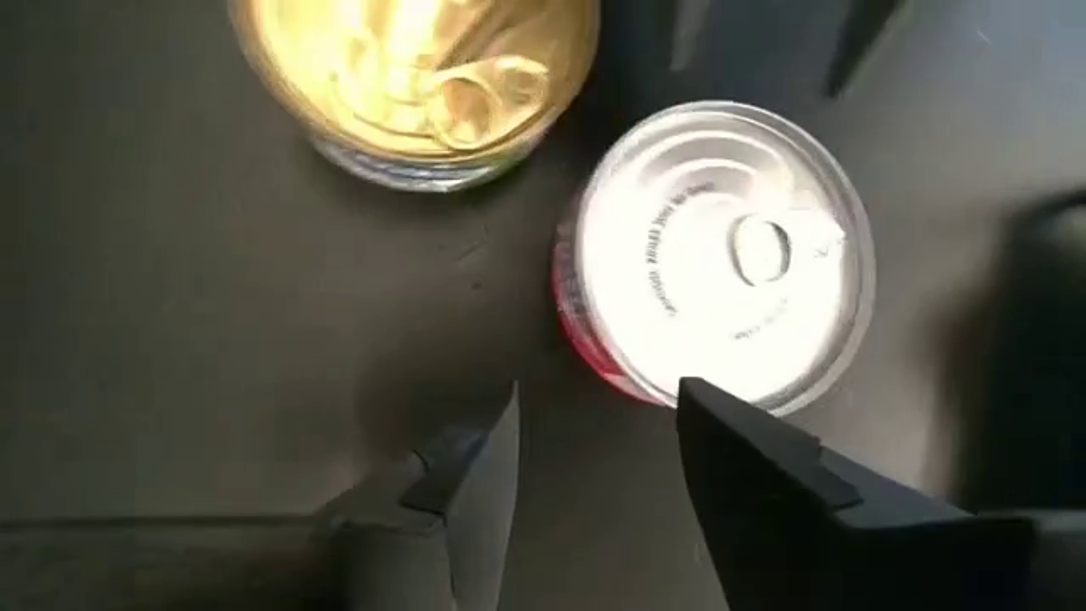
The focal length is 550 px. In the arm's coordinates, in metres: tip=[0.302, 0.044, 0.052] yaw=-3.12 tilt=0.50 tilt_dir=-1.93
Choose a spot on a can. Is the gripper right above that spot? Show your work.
Can: pixel (428, 85)
Where the gripper would land: (550, 386)
Error right in the picture ≈ -0.037 m
Error up in the picture ≈ 0.073 m
Picture right, in the arm's axes = (cos(yaw), sin(yaw)) = (cos(-3.12), sin(-3.12)) = (-1.000, -0.022)
Picture up, in the arm's axes = (-sin(yaw), cos(yaw)) = (0.022, -1.000)
Move = error right · picture right + error up · picture up = -0.037 · (-1.000, -0.022) + 0.073 · (0.022, -1.000) = (0.039, -0.072) m
Goal = tip + move = (0.302, 0.044) + (0.039, -0.072) = (0.341, -0.028) m
Distance to move = √(0.039² + (-0.072)²) = 0.082 m
Lined up (within 0.02 m)? 0.082 ≥ 0.02, so no
